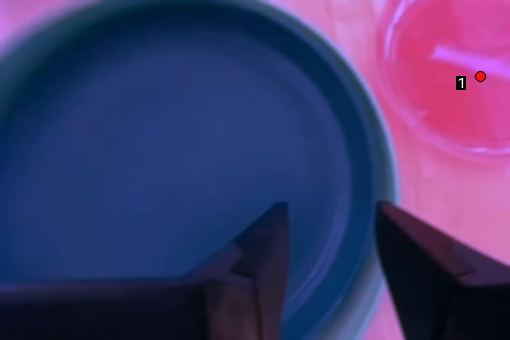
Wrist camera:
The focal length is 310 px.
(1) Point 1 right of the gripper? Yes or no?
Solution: yes
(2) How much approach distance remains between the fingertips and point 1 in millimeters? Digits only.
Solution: 138
